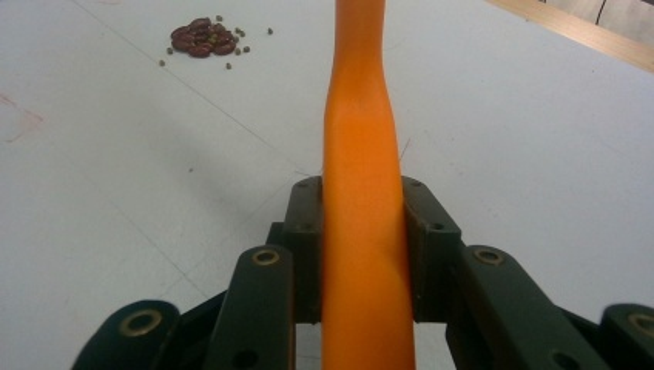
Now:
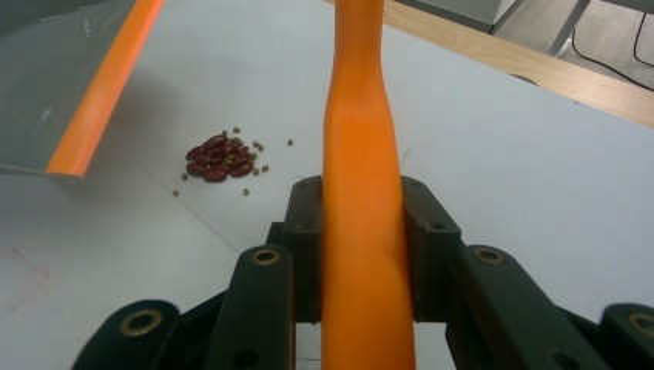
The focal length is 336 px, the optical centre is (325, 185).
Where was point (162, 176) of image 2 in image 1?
[148, 49]
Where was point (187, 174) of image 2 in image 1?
[172, 49]
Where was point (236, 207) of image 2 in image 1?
[220, 77]
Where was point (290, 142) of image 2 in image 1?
[270, 31]
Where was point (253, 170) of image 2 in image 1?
[235, 50]
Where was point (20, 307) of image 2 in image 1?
[17, 140]
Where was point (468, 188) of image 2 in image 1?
[426, 78]
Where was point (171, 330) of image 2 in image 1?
on the gripper
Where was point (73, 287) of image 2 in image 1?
[67, 129]
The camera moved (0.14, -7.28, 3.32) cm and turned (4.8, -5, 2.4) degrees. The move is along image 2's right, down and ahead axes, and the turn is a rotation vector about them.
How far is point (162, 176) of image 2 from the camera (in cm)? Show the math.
In image 1: (148, 49)
Lens distortion: small
Corrected for the turn = (148, 49) rotated by (-4.8, 5, -2.4) degrees = (184, 92)
Shift in y = 92 - 176 = -84 px
Pixels from centre = 92 - 185 = -93 px
Depth = (focal length × move down - pixels from centre × move ahead) / shift = (336 × (-7.28) - (-93) × 3.32) / (-84) = (-2446.08 - (-308.76)) / (-84) = -2137.32 / (-84) = 25.4 cm
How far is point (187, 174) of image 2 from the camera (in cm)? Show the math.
In image 1: (172, 49)
Lens distortion: small
Corrected for the turn = (172, 49) rotated by (-4.8, 5, -2.4) degrees = (205, 90)
Shift in y = 90 - 174 = -84 px
Pixels from centre = 90 - 185 = -95 px
Depth = (focal length × move down - pixels from centre × move ahead) / shift = (336 × (-7.28) - (-95) × 3.32) / (-84) = (-2446.08 - (-315.4)) / (-84) = -2130.68 / (-84) = 25.4 cm
